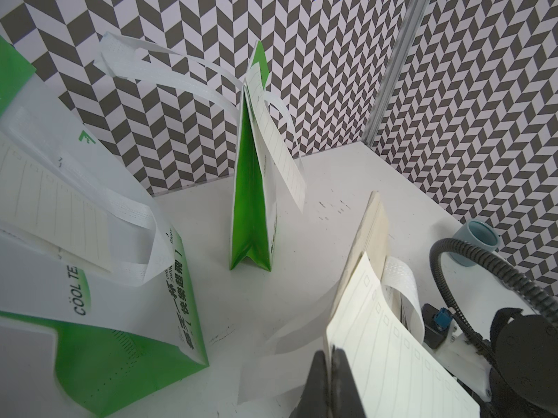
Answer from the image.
From the lens, the spot at pixel column 264, row 280 is about 39 cm away.
The range from the camera to the held receipt located at column 393, row 365 is 11 cm.
The depth at the spot at pixel column 439, row 313 is 23 cm.
The camera sees the spot at pixel column 207, row 169 at a depth of 53 cm.
The photo places the spot at pixel column 370, row 16 at a depth of 51 cm.
